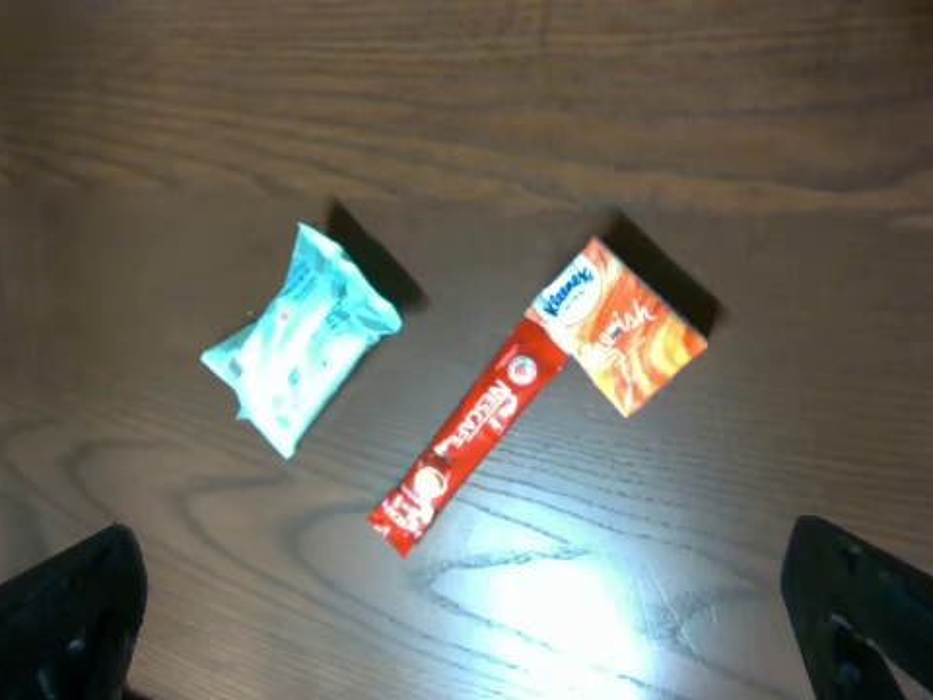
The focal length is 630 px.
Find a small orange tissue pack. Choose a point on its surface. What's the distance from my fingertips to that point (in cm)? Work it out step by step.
Where the fingertips would meet: at (451, 579), depth ≈ 9.5 cm
Small orange tissue pack: at (607, 319), depth ≈ 29.4 cm
Ahead = object depth - fingertip depth = 29.4 - 9.5 = 19.9 cm
Right of the fingertips ≈ 7.2 cm
Down from the fingertips ≈ -4.8 cm
Straight-line distance = √(ahead² + right² + down²) = √(19.9² + 7.2² + (-4.8)²) = 21.7 cm
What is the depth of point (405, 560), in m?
0.382
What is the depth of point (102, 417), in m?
0.471
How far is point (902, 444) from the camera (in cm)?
28.2
